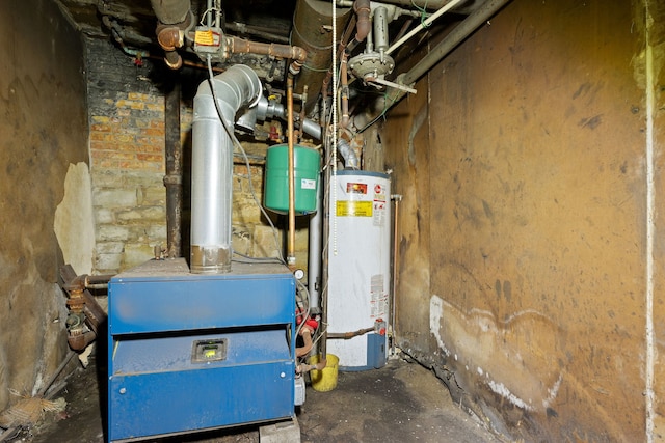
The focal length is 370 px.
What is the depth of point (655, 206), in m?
1.148
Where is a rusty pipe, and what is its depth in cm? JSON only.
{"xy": [174, 172], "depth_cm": 242.7}
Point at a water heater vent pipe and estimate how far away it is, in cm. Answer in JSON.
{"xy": [215, 166], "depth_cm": 148.7}
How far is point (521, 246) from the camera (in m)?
1.549
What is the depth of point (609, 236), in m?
1.252
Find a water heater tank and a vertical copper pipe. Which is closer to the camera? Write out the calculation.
Water heater tank: pixel (358, 268), depth ≈ 224.4 cm
Vertical copper pipe: pixel (291, 174), depth ≈ 179.0 cm
Compare the depths: 179.0 < 224.4
Closer: vertical copper pipe
